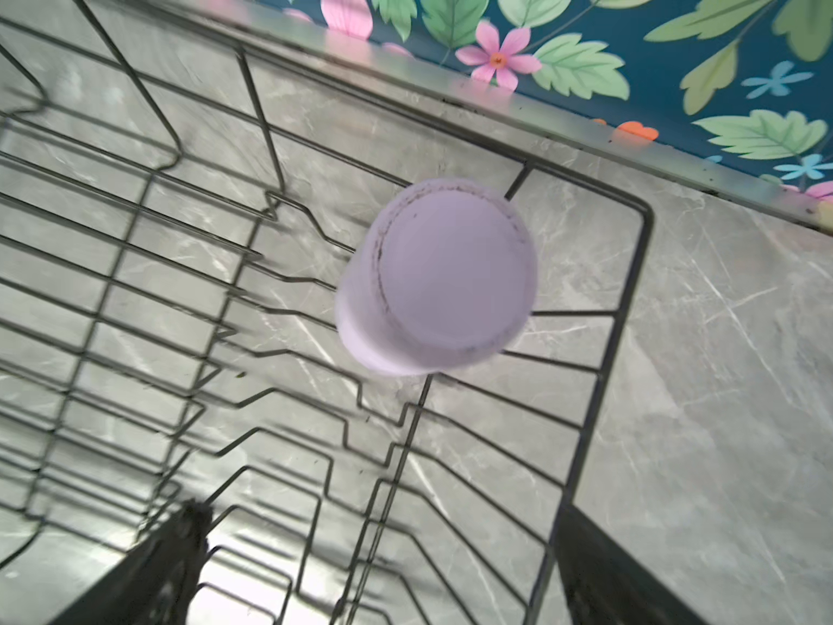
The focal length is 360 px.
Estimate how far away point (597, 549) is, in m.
0.07
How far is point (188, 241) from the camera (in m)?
0.27
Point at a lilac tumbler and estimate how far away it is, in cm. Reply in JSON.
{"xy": [436, 288], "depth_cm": 12.0}
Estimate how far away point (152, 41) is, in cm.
27.9
